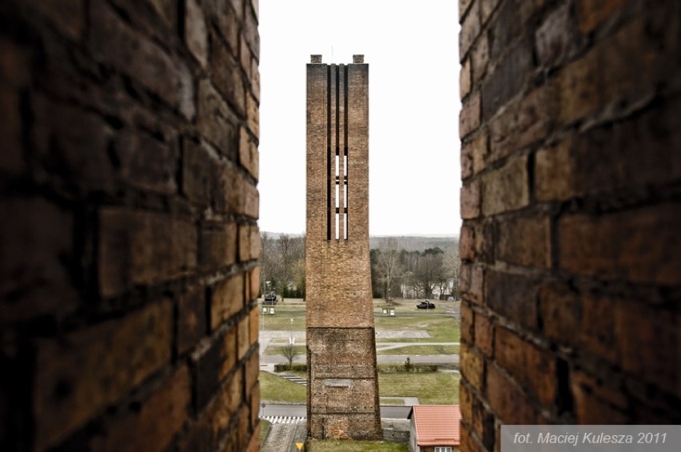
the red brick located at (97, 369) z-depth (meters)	0.561
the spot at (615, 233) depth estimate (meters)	0.575
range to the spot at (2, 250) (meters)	0.546
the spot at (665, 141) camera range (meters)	0.564
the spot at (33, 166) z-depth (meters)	0.550
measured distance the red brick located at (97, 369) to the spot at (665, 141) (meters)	0.606
